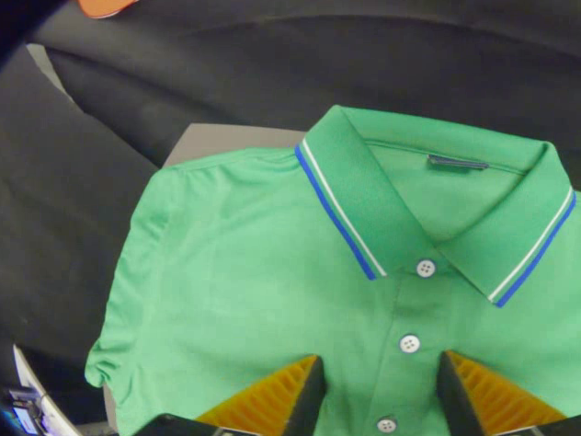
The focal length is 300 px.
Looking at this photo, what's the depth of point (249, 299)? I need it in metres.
0.156 metres.
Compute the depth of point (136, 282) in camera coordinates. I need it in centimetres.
19.3 centimetres.
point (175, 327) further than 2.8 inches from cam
Yes.
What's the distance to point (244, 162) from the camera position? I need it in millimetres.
196 millimetres.
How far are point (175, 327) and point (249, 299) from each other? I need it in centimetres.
5.9 centimetres.
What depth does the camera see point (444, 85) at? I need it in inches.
15.8 inches.
